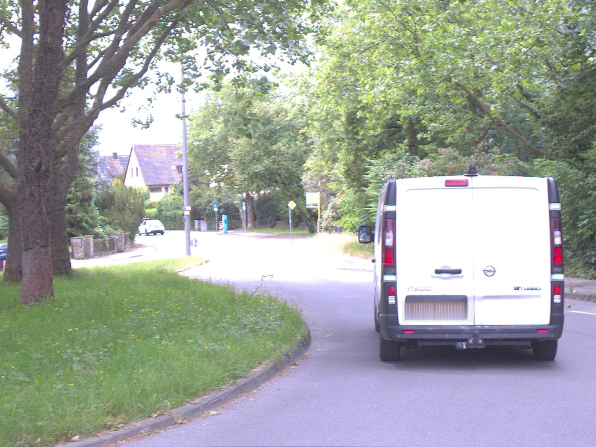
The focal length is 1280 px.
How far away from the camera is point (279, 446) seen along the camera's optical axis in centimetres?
859

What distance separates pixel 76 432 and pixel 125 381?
131cm

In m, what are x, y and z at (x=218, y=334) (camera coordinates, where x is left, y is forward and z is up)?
(0.83, 13.23, -1.14)

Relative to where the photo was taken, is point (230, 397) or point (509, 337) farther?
point (509, 337)

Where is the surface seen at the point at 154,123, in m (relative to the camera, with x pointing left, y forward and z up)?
(3.72, 32.95, 2.56)

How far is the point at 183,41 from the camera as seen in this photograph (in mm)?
35855

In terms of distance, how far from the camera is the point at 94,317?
15.8 metres

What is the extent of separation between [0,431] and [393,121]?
134 feet

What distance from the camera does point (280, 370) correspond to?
39.8ft

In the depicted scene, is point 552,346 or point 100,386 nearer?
point 100,386

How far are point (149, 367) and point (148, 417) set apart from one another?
6.35 ft

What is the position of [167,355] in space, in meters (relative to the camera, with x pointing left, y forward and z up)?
(1.19, 11.65, -1.20)

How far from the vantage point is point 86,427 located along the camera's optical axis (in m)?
8.54

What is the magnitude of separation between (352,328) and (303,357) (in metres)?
4.25

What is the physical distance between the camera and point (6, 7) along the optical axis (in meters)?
30.9

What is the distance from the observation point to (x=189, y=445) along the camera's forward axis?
8615 mm

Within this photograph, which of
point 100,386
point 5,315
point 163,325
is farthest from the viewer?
point 5,315

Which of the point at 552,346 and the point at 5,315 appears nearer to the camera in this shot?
the point at 552,346

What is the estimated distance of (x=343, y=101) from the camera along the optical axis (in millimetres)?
53548

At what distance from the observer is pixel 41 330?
1449 centimetres

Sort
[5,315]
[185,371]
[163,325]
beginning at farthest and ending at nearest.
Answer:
1. [5,315]
2. [163,325]
3. [185,371]

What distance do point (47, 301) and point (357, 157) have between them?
31.3 m

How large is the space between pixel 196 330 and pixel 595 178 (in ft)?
55.4
